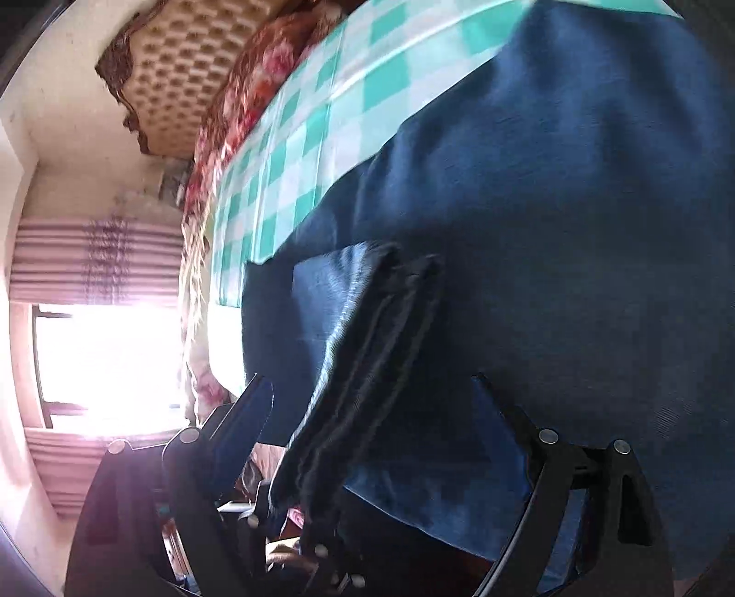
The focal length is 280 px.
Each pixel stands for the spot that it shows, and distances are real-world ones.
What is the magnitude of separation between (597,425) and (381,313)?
0.109m

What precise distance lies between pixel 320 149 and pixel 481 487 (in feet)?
1.047

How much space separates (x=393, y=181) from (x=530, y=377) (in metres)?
0.132

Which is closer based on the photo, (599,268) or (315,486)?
(599,268)

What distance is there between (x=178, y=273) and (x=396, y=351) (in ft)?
8.509

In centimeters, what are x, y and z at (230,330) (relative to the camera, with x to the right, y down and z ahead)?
(-26.4, 4.9, 48.8)

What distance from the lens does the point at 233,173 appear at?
579 millimetres

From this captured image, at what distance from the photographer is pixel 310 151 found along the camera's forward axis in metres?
0.283

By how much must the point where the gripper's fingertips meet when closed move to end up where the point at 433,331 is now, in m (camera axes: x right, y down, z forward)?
(0.032, -0.023, 0.012)

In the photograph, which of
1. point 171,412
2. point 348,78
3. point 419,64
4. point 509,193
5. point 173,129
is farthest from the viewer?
point 171,412

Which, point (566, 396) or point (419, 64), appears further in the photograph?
point (419, 64)

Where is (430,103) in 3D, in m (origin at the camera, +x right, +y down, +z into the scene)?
(0.036, -0.121, 0.136)

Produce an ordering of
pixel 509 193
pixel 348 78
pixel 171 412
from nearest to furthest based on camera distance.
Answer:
1. pixel 509 193
2. pixel 348 78
3. pixel 171 412

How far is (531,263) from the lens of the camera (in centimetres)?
10.2

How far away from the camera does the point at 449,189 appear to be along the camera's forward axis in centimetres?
13.0

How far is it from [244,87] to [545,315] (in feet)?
3.936

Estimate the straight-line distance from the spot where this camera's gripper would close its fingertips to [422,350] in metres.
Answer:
0.034

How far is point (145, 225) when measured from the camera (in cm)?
183.4

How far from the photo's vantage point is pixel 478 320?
123mm

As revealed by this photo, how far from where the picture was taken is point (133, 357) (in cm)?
174.0

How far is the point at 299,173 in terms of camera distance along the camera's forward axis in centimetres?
29.8

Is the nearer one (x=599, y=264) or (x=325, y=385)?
(x=599, y=264)

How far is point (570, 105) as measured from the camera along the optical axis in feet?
0.240

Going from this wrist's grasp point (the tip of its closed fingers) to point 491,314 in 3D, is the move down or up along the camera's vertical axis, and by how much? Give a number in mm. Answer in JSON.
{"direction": "up", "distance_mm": 32}

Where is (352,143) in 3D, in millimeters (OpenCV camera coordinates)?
(-15, -144, 222)

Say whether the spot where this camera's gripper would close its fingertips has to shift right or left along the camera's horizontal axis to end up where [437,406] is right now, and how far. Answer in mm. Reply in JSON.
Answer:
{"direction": "right", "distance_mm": 34}

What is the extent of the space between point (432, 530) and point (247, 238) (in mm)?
467
